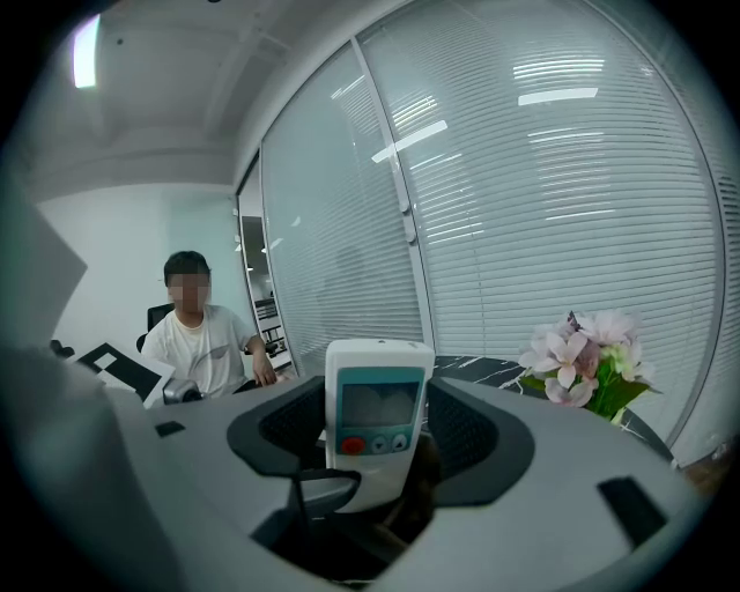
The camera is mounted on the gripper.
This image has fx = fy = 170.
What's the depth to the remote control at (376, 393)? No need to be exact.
Around 3 inches.

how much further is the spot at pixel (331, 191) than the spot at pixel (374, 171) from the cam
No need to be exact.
Around 6 inches.

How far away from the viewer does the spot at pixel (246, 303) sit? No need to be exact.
Around 70 inches.

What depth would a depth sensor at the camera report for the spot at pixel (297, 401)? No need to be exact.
Around 3 inches.

